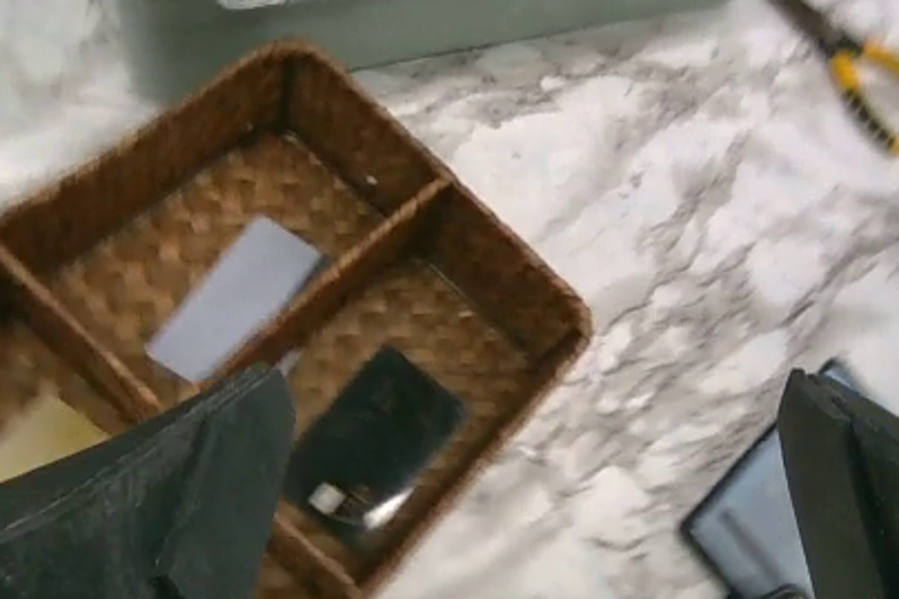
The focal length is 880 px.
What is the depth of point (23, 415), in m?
0.353
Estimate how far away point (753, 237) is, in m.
0.545
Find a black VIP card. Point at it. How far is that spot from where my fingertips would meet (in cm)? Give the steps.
Where the fingertips would meet: at (532, 393), depth ≈ 14.9 cm
Black VIP card: at (366, 450), depth ≈ 40.1 cm
Ahead = object depth − fingertip depth = 40.1 − 14.9 = 25.2 cm
Right of the fingertips ≈ -8.8 cm
Down from the fingertips ≈ 5.9 cm
Straight-line distance = √(ahead² + right² + down²) = √(25.2² + (-8.8)² + 5.9²) = 27.3 cm
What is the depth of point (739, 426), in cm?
48.8
